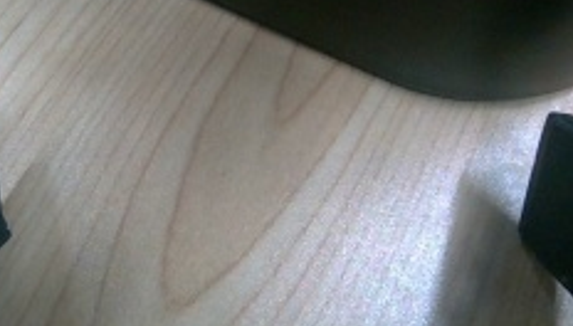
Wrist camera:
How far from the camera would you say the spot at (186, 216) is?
95 millimetres

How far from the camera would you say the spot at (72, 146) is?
97 millimetres

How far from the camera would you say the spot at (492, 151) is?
108 millimetres

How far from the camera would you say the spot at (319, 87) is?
108 millimetres

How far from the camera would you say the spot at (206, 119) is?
102 millimetres

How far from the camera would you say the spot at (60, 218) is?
92 millimetres

